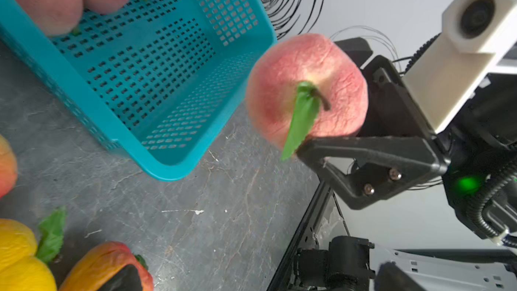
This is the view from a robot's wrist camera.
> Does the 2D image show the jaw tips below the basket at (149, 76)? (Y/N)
Y.
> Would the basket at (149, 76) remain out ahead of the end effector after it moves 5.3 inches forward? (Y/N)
Y
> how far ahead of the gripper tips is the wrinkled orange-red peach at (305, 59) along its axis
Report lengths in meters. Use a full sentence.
Depth-wise, along the approach, the wrinkled orange-red peach at (305, 59) lies in front of the fingers by 0.084 meters.
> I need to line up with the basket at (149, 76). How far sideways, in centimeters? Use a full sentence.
Compared with the fingertips, the basket at (149, 76) sits off to the side by 14.7 centimeters to the left.
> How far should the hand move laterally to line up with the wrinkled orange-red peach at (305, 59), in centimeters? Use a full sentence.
The lateral shift required before the jaws line up with the wrinkled orange-red peach at (305, 59) is 2.8 centimeters to the right.
